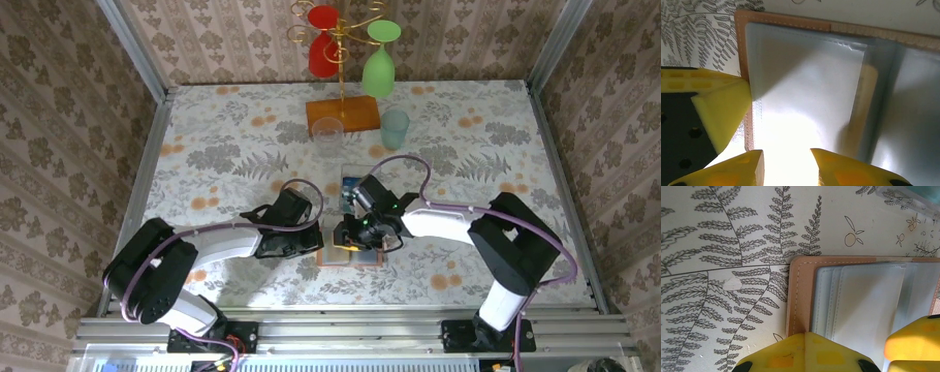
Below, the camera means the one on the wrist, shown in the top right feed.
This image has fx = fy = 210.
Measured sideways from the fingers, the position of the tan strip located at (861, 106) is 3.2 cm right.
